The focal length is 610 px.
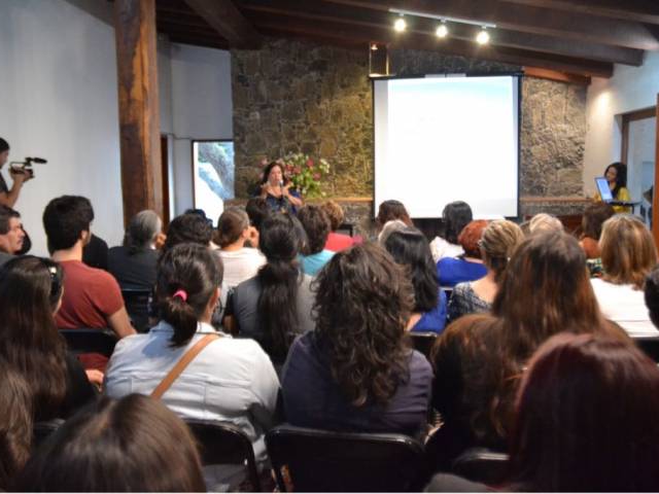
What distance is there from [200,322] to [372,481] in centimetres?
69

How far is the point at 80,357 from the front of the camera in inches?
90.2

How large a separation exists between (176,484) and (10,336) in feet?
3.68

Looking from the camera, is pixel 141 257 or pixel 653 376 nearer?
pixel 653 376

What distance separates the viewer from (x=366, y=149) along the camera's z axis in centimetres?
872

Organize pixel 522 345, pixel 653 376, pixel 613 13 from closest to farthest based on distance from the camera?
1. pixel 653 376
2. pixel 522 345
3. pixel 613 13

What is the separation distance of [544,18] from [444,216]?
3.00m

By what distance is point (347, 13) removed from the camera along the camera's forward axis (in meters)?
7.02

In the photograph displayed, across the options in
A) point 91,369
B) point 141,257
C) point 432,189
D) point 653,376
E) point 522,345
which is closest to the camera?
point 653,376

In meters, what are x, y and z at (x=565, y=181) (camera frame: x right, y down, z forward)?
(3.30, -0.91, 8.68)

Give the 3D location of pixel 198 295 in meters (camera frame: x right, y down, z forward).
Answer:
(-0.40, 0.15, 1.84)

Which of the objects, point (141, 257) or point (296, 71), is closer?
point (141, 257)

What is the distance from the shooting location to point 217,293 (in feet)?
6.34

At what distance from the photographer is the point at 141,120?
4573 mm

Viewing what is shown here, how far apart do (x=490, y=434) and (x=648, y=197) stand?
18.1ft

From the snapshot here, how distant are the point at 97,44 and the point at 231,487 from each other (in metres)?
7.00

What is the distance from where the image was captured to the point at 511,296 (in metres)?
1.66

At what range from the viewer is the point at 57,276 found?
1849mm

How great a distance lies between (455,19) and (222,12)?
8.52 ft

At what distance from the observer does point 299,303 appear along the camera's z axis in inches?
98.0

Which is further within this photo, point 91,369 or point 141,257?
point 141,257

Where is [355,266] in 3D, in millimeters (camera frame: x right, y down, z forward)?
(69, 50, 1631)

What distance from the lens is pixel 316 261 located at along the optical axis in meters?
3.11
